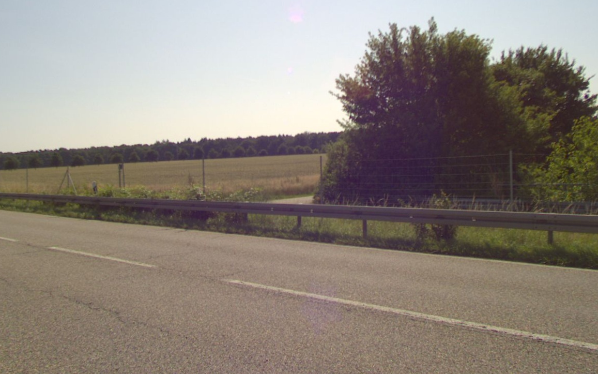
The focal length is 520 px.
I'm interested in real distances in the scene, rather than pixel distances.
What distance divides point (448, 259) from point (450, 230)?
63.7 inches

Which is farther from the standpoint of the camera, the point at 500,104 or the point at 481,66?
the point at 481,66

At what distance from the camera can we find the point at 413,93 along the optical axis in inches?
751

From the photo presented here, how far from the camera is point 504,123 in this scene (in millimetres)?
19011

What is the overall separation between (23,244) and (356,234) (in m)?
8.07

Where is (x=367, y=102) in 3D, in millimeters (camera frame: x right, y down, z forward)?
(2731, -3287, 20693)

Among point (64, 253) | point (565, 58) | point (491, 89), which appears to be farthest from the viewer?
point (565, 58)

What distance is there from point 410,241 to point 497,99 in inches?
419

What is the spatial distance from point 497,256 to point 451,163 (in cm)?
996

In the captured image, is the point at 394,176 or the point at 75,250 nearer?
the point at 75,250

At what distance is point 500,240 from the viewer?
9.96 m

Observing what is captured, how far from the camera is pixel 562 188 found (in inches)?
639

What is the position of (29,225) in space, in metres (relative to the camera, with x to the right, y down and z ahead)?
(-9.31, 1.29, 17.42)

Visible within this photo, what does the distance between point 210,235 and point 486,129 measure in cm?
1160

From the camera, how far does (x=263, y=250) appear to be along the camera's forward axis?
1085cm

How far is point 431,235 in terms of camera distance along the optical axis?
1106 cm

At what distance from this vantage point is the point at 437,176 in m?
21.6

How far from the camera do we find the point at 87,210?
20238 mm

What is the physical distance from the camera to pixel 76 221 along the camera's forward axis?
1894cm

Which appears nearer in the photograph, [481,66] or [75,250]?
[75,250]

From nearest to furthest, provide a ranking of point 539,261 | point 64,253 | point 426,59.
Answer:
1. point 539,261
2. point 64,253
3. point 426,59

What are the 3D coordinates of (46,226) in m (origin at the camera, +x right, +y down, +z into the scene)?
(-8.56, 1.29, 17.13)

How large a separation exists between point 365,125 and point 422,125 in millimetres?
2872
